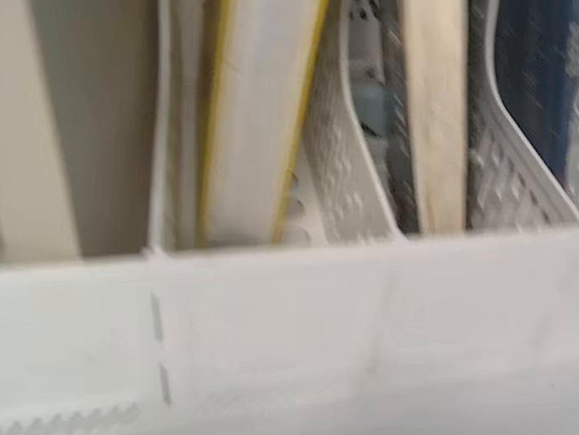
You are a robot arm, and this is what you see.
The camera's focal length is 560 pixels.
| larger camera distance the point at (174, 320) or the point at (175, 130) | the point at (175, 130) |
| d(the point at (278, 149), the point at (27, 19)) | 128mm |
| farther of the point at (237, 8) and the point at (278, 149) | the point at (278, 149) |
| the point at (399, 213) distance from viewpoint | 269mm |
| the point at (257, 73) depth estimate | 227mm |
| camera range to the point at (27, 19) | 140mm |
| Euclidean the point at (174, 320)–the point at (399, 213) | 119mm |
